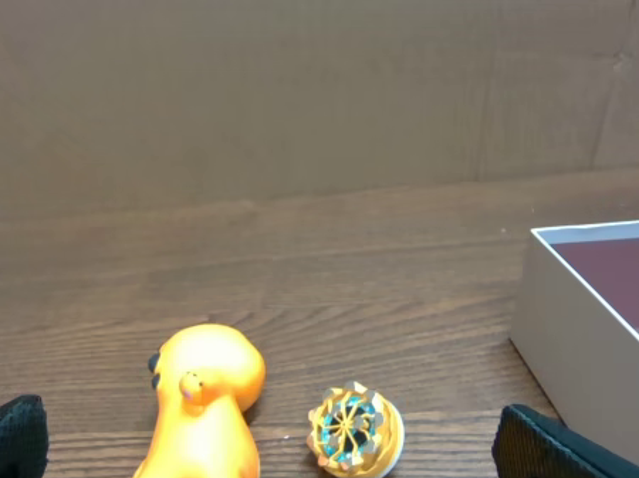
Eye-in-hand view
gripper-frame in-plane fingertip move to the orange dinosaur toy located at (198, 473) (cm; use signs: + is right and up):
[-3, -10]
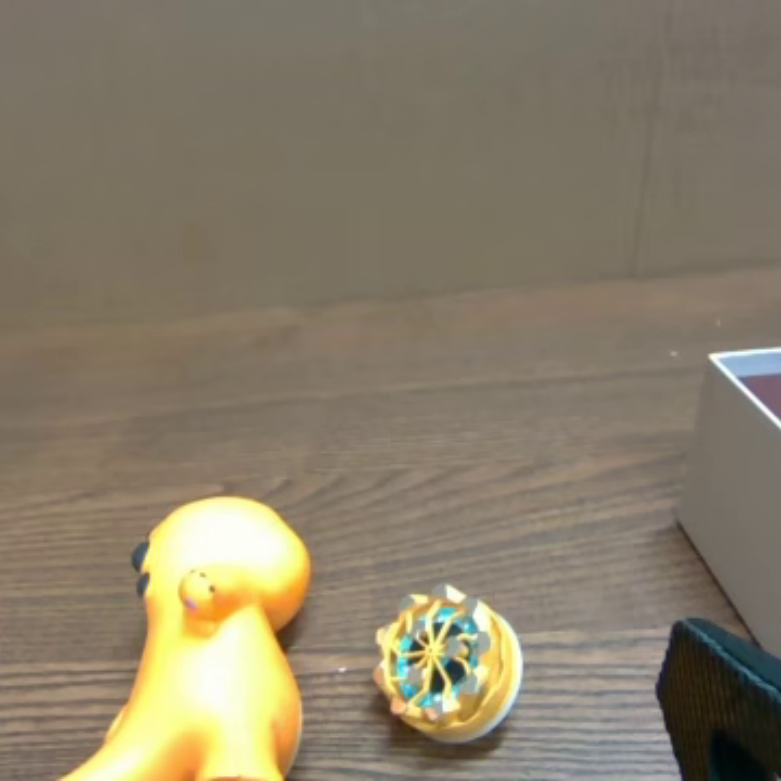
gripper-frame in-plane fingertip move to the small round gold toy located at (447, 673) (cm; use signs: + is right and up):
[+4, -12]
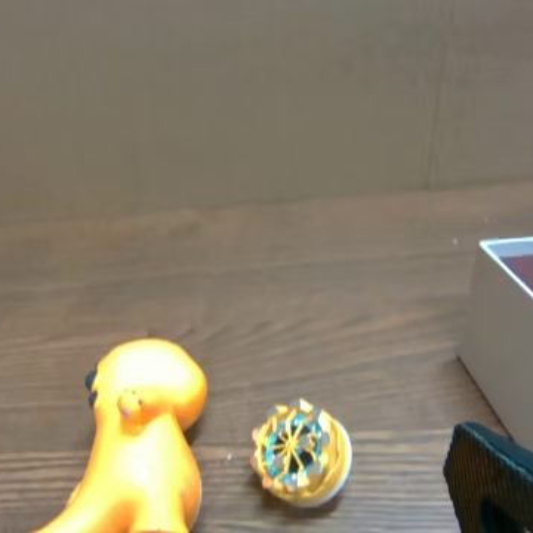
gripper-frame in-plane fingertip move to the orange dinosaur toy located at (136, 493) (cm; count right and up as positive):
[-3, -10]
